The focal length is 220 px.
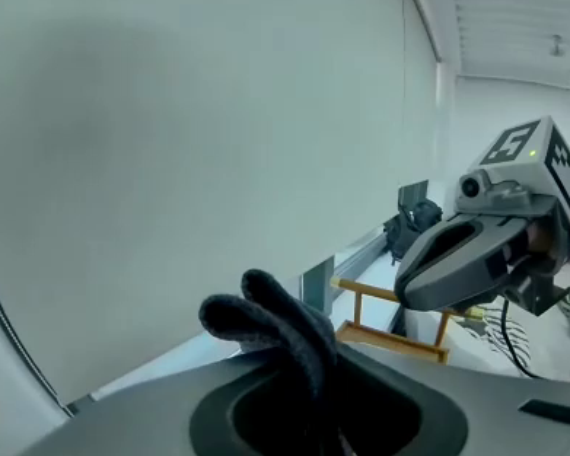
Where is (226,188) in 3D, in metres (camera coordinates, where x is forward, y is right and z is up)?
(0.461, -0.123, 0.082)

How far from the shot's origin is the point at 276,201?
0.570m

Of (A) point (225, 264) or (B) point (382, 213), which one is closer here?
(A) point (225, 264)

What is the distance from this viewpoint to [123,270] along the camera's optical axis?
336 millimetres

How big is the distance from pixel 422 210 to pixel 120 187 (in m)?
2.324

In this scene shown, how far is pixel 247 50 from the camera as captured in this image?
16.28 inches

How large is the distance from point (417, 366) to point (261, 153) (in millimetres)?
510

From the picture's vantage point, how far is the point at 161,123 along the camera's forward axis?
1.119 feet

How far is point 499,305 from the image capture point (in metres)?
1.081

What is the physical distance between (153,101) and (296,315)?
0.409 metres

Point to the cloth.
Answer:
[287,340]

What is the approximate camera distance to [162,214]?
14.78 inches

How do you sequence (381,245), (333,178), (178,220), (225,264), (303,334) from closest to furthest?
(303,334) → (178,220) → (225,264) → (333,178) → (381,245)

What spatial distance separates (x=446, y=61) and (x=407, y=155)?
211.9 centimetres

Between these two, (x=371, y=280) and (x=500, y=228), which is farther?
(x=371, y=280)

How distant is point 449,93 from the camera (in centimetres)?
209.2

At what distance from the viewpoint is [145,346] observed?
368 mm

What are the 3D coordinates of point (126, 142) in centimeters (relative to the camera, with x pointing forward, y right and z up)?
(30.9, -25.5, 13.5)
